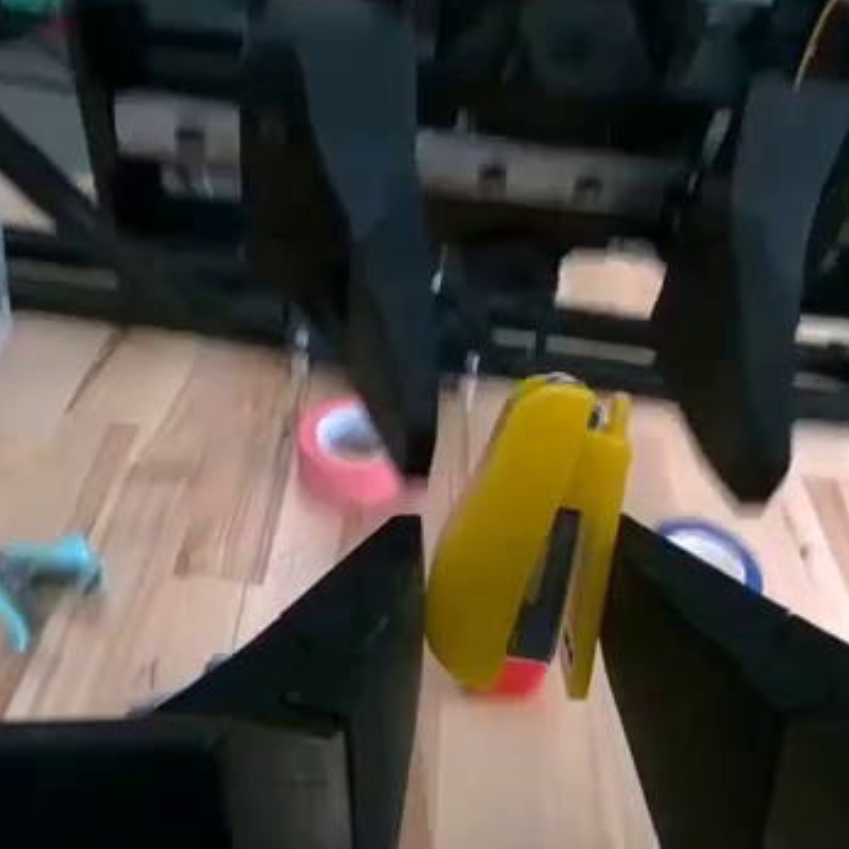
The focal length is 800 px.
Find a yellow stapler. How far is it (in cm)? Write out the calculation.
Location: (522, 554)
Opposite edges: (449, 520), (613, 550)
Size in pixels = √((613 − 449)² + (550 − 520)²) = 167 px
Actual size ≈ 2.0 cm
Depth = focal length × actual size ÷ size in pixels = 800 × 2.0 ÷ 167 = 9.6 cm
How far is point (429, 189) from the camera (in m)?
0.165
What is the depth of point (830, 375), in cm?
57.8
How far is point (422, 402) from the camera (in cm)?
10.4
